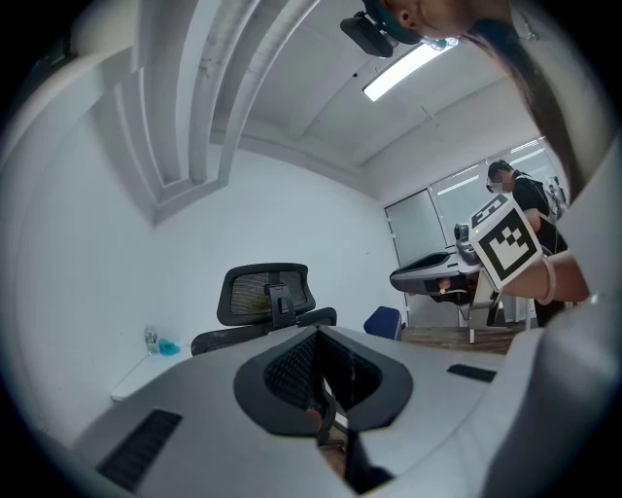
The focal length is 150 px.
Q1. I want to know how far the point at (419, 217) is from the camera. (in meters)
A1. 2.122

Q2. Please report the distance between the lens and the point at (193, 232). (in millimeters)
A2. 860

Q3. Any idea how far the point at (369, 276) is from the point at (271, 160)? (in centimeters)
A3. 183.3

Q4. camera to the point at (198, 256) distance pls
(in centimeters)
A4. 84.8

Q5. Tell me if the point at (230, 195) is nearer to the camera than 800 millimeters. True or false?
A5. false

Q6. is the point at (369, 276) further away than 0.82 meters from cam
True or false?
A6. true

